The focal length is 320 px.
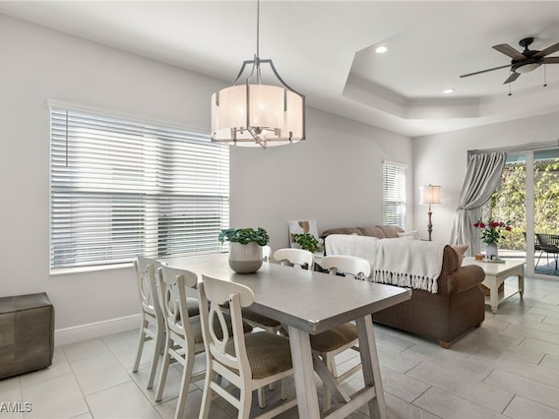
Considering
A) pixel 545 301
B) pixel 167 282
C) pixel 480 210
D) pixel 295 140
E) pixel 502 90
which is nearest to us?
pixel 167 282

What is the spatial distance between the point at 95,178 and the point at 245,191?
1723 mm

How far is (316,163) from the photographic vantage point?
511 cm

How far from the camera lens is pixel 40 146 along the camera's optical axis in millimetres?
2745

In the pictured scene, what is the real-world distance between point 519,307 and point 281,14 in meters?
4.22

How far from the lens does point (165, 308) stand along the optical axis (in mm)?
1950

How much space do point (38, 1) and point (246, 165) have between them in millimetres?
2452

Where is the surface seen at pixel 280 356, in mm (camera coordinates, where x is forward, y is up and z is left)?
(1614, -740, -7)

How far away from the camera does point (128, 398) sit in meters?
2.04

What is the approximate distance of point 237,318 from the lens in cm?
140

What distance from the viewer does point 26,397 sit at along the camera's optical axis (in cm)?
205

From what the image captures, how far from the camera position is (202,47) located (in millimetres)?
3164

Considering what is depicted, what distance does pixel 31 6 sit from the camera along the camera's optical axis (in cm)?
252

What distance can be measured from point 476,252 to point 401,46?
14.9 feet

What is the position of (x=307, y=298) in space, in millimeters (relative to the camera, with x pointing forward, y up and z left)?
(1610, -447, -140)

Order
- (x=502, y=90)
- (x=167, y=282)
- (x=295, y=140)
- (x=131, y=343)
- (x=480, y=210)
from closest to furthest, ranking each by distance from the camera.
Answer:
(x=167, y=282) < (x=295, y=140) < (x=131, y=343) < (x=502, y=90) < (x=480, y=210)

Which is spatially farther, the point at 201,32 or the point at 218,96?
the point at 201,32

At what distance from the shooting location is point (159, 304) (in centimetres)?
208

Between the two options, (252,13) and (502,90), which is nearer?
(252,13)

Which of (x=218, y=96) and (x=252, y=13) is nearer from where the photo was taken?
(x=218, y=96)

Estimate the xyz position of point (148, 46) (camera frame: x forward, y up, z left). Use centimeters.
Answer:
(313, 159, 128)

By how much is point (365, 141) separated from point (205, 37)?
12.6 feet

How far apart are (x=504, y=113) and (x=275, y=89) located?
200 inches
